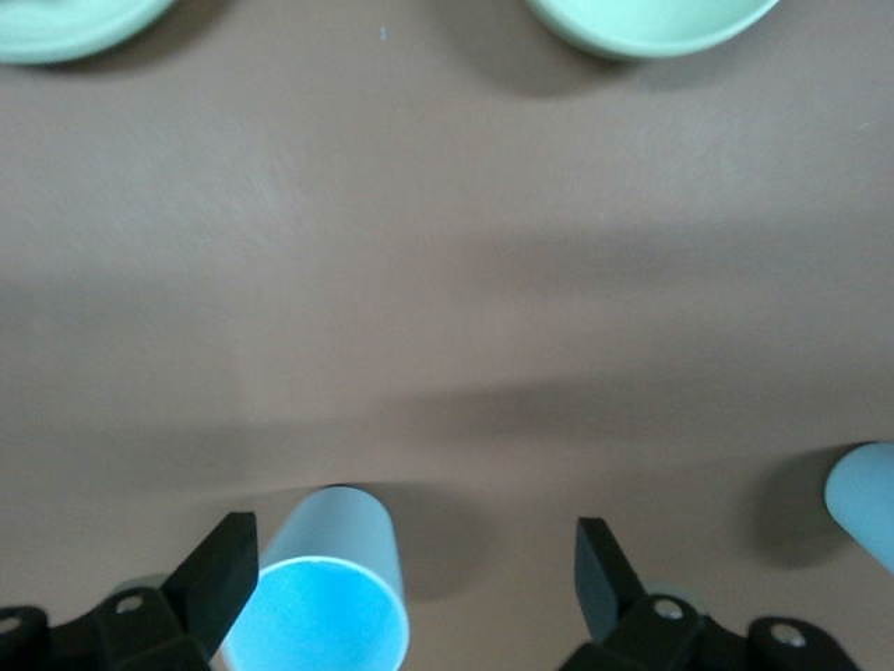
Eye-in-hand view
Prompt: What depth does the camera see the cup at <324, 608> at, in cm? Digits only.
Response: 27.8

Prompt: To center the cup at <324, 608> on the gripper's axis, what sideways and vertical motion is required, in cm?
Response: left by 5.5; down by 8.6

